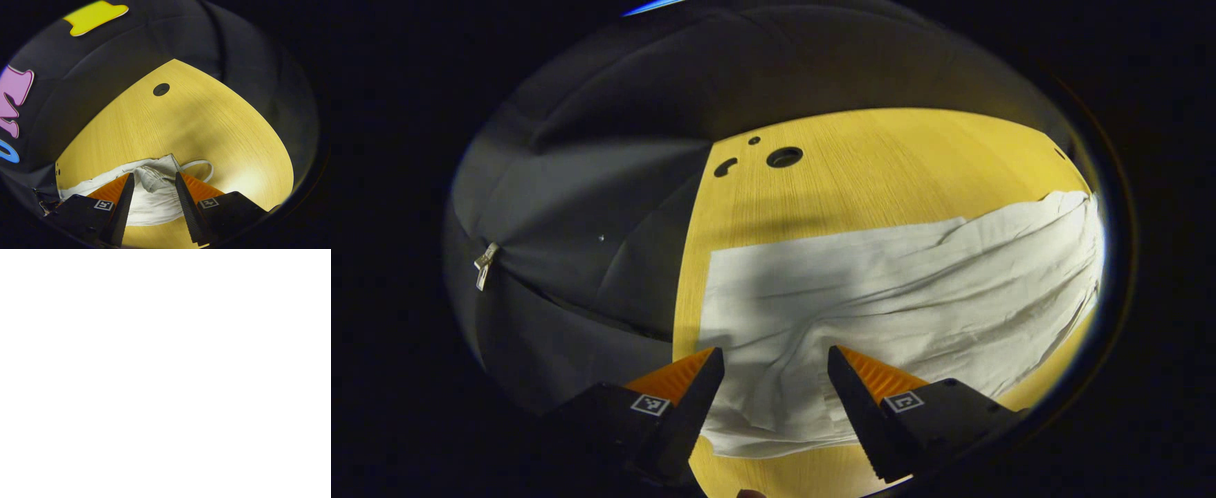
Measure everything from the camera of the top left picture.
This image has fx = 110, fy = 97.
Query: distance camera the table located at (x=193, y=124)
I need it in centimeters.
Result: about 23.3 centimeters
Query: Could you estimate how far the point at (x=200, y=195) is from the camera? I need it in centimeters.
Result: about 8.1 centimeters
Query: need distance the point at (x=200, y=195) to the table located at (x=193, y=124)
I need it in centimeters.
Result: about 17.0 centimeters
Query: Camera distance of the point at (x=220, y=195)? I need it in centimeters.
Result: about 7.5 centimeters
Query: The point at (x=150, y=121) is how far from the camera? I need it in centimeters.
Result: about 28.5 centimeters
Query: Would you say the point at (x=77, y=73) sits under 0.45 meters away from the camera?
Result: yes
